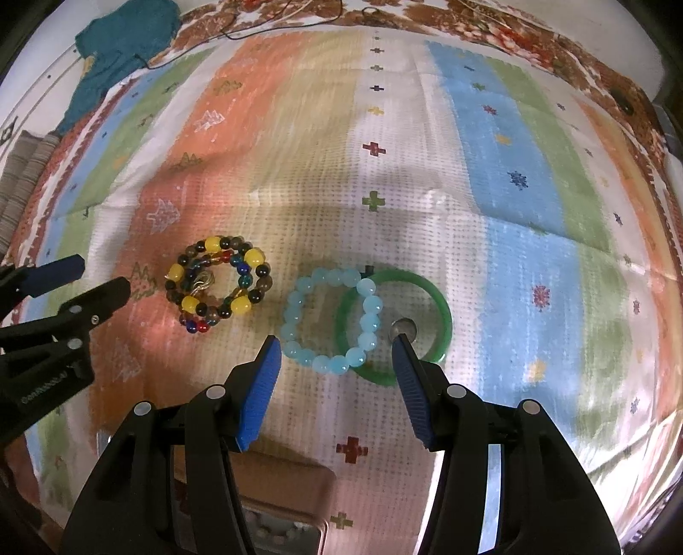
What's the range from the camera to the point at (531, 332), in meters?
0.156 m

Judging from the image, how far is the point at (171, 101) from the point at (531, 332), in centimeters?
50.3 cm

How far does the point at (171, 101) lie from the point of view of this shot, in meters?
0.259 m

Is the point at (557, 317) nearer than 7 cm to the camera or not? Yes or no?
no

